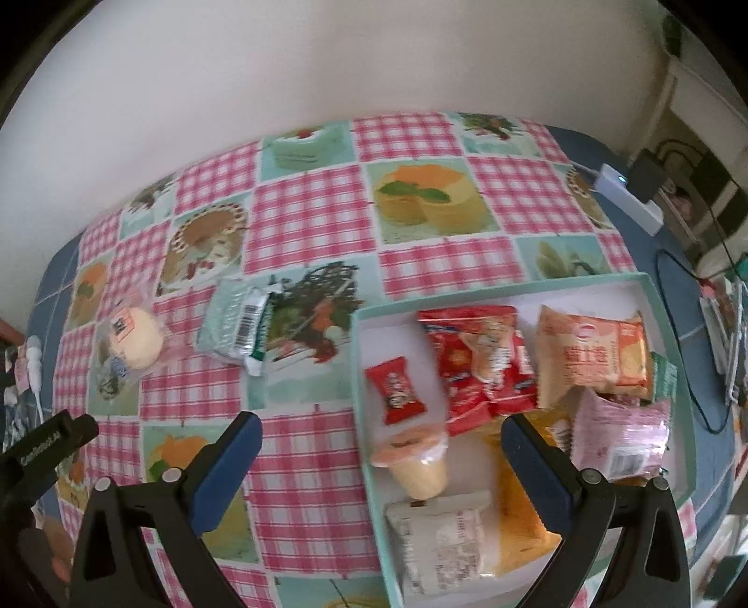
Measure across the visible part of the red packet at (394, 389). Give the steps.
Real size ≈ 4.1 cm
Edges: (384, 362), (406, 419)
Size in pixels = sqrt((406 - 384)^2 + (419 - 362)^2) = 61 px
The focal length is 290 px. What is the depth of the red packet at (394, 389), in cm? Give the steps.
Distance from the camera = focal length * real size / size in pixels = 290 * 4.1 / 61 = 19.5 cm
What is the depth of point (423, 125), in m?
0.295
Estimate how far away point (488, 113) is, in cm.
32.6
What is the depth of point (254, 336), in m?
0.195
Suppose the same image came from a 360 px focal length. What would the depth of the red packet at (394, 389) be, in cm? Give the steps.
Distance from the camera = focal length * real size / size in pixels = 360 * 4.1 / 61 = 24.2 cm
